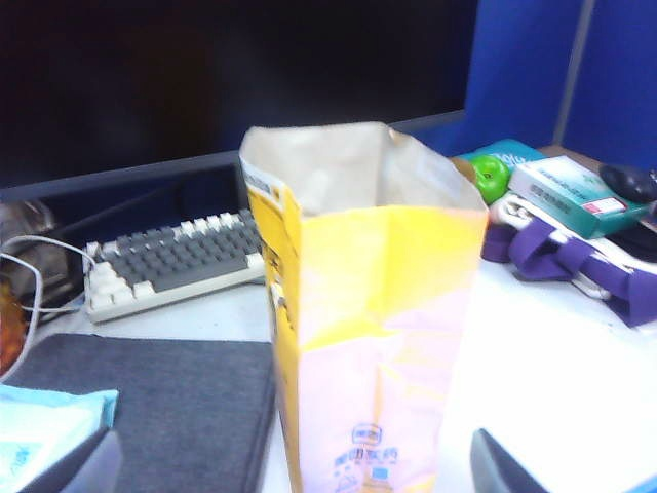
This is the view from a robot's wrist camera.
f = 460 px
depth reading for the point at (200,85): 532 mm
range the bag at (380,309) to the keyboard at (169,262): 452 mm
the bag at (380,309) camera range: 250 mm
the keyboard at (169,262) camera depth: 628 mm
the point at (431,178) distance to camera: 293 mm
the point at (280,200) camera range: 255 mm
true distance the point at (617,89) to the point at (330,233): 882 mm
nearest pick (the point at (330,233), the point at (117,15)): the point at (330,233)
